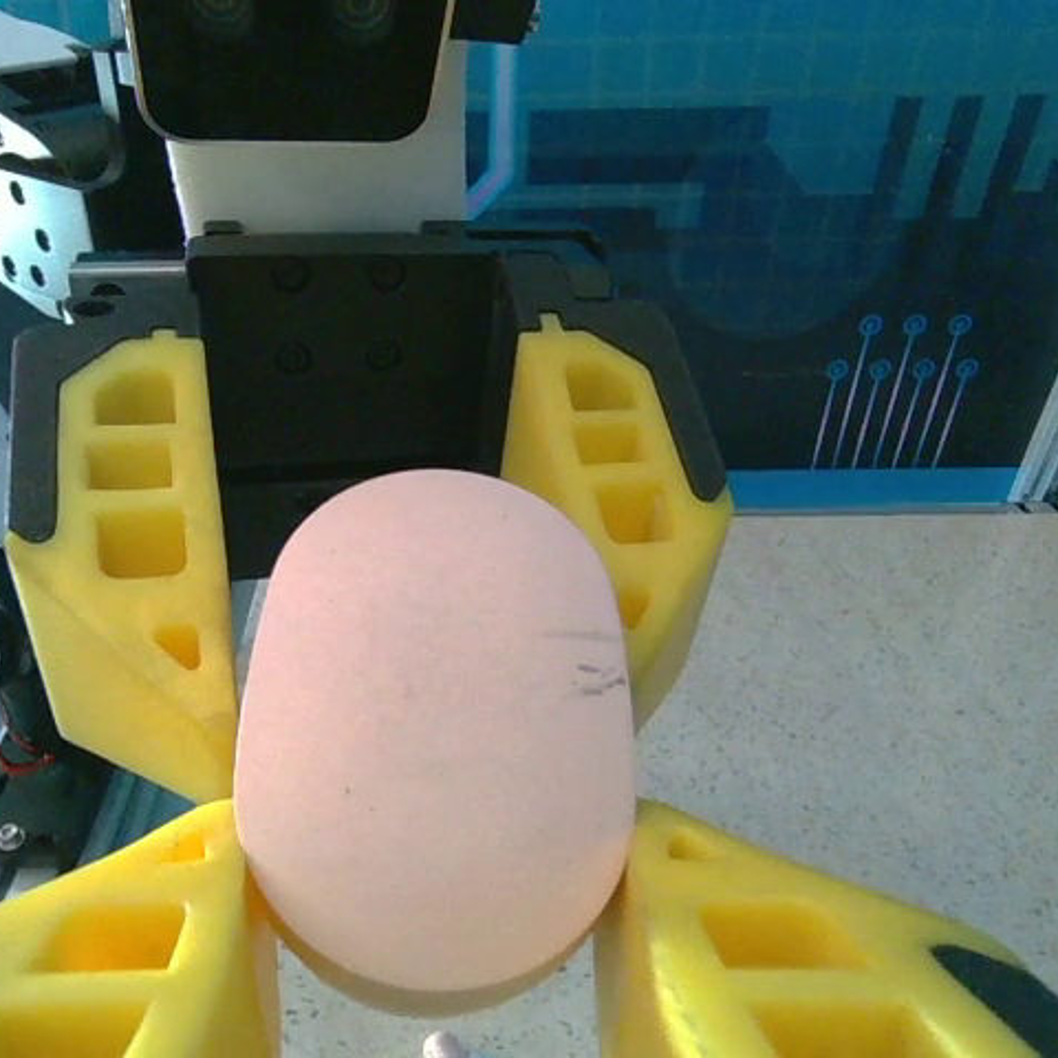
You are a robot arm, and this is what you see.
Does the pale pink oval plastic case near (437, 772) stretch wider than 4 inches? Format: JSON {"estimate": false}
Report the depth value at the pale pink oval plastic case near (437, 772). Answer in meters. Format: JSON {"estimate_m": 0.083}
